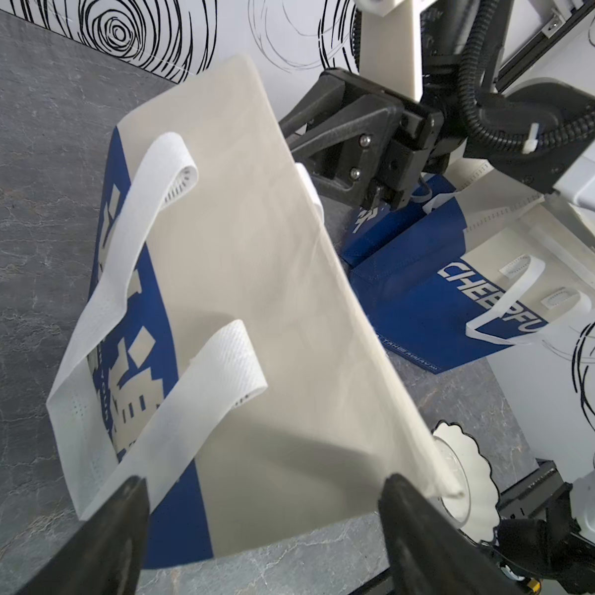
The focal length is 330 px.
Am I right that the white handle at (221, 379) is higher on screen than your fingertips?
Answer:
Yes.
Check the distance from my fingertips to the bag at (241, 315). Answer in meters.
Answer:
0.052 meters.
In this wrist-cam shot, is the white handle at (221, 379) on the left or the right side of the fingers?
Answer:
Left.
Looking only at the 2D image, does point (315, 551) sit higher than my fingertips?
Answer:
No.
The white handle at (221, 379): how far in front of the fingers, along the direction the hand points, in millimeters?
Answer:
22 millimeters.
